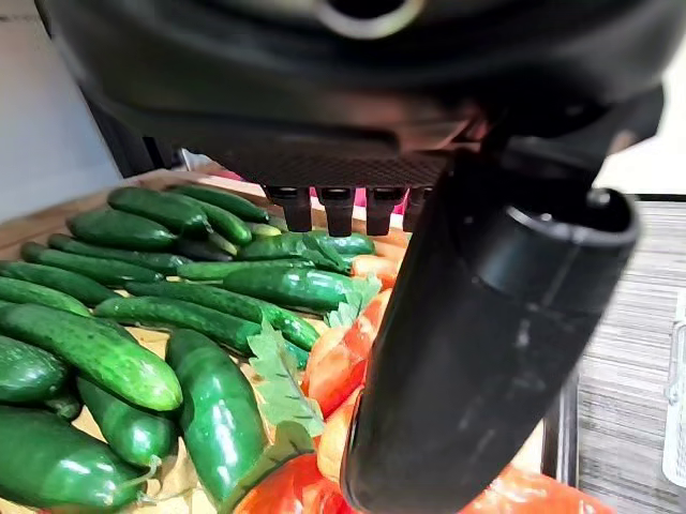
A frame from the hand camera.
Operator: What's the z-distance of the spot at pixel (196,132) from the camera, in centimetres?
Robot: 5.5cm
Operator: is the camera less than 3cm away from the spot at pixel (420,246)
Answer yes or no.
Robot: No
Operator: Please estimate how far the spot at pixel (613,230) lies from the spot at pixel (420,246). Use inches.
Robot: 1.1in
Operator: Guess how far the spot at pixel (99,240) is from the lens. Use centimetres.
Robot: 41.3cm
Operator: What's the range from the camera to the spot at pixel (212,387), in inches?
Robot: 8.6in
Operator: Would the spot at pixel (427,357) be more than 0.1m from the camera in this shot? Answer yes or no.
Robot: No
